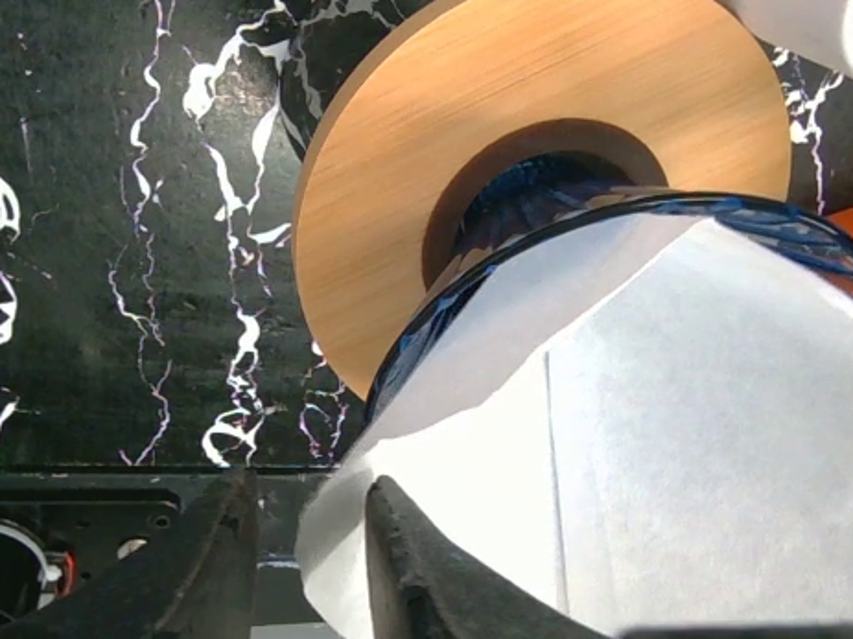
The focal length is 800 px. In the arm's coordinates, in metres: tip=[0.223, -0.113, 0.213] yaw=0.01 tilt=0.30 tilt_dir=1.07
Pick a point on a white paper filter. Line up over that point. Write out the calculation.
White paper filter: pixel (717, 453)
Where the gripper would land: (308, 481)
Offset right in the image ≈ 0.073 m
Offset up in the image ≈ 0.008 m
Image right, in the arm's axes = (cos(yaw), sin(yaw)) = (cos(0.01), sin(0.01)) = (1.000, 0.010)
Image up, in the arm's axes = (-sin(yaw), cos(yaw)) = (-0.010, 1.000)
Move = offset right × image right + offset up × image up = 0.073 × (1.000, 0.010) + 0.008 × (-0.010, 1.000) = (0.073, 0.009) m
New position = tip + move = (0.223, -0.113) + (0.073, 0.009) = (0.296, -0.104) m
Distance to move = √(0.073² + 0.009²) = 0.074 m
Lined up before moving (within 0.02 m)? 0.074 ≥ 0.02, so no
